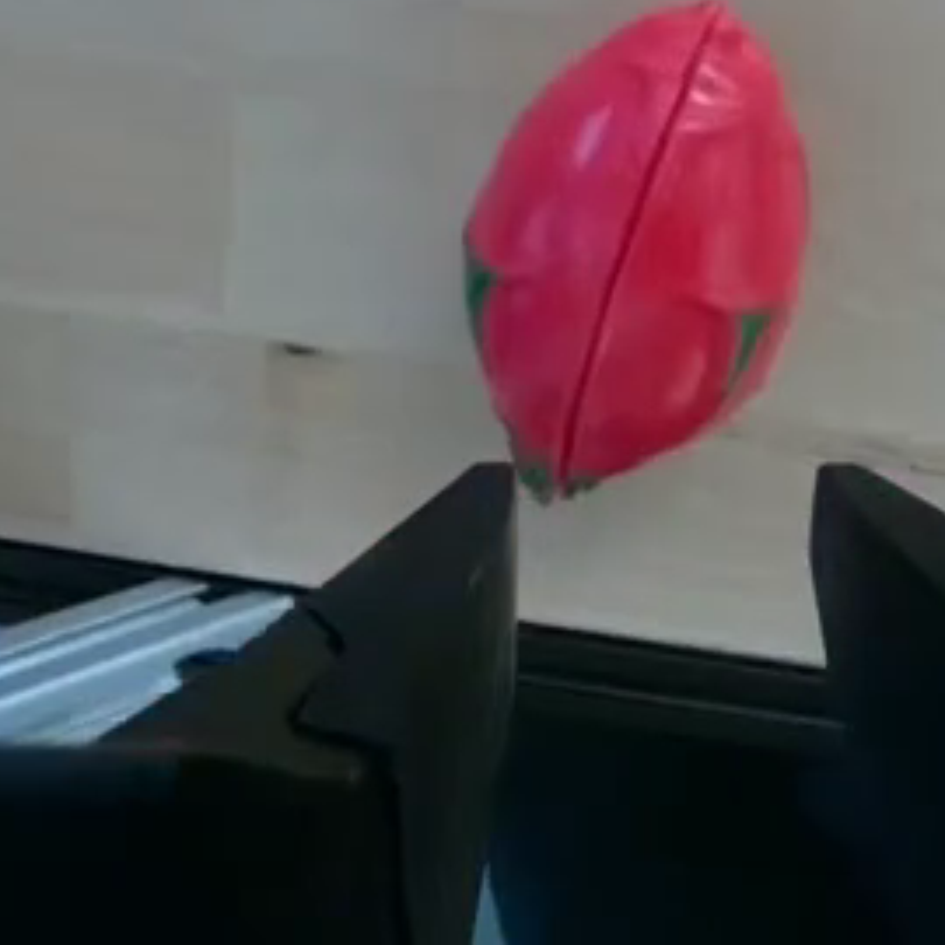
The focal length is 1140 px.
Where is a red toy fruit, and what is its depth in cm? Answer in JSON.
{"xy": [638, 208], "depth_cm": 14.4}
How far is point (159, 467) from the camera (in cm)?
22.3
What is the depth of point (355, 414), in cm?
21.4
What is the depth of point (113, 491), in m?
0.23
